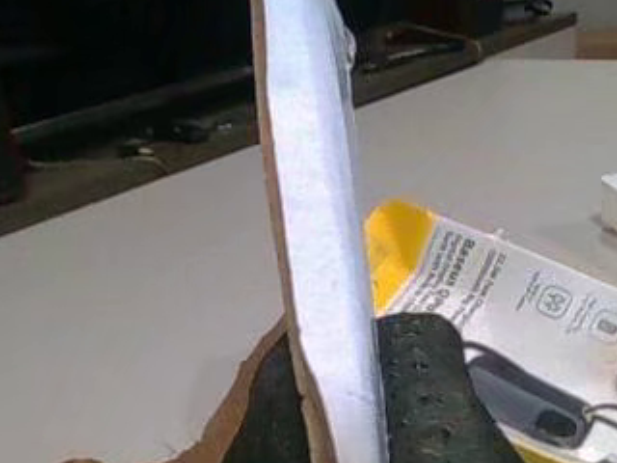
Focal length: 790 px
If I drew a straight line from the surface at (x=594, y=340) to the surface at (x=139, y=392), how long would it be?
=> Roughly 229 millimeters
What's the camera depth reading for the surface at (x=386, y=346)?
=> Roughly 82 millimeters
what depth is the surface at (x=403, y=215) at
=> Roughly 332 millimeters
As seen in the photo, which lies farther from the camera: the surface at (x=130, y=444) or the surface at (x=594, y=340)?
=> The surface at (x=130, y=444)
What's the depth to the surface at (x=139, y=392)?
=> Roughly 399 millimeters
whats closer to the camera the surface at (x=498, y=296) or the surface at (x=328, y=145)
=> The surface at (x=328, y=145)
